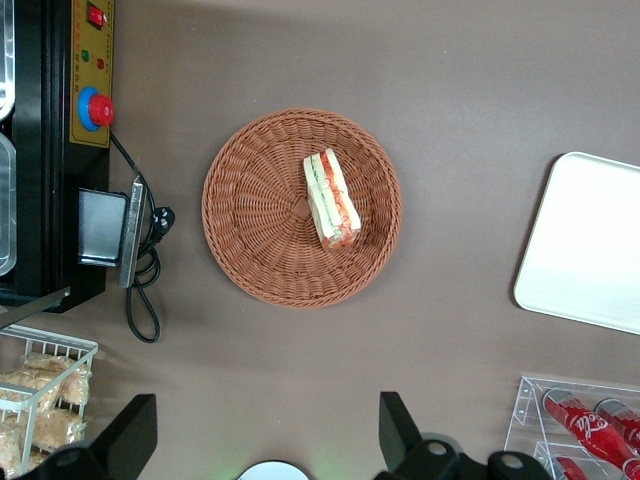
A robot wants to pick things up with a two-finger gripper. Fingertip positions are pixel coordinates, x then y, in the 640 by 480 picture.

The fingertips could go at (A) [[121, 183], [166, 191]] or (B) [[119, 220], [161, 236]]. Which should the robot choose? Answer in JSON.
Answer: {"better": "B", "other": "off_balance"}

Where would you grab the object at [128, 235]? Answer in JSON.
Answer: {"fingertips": [[118, 226], [161, 234]]}

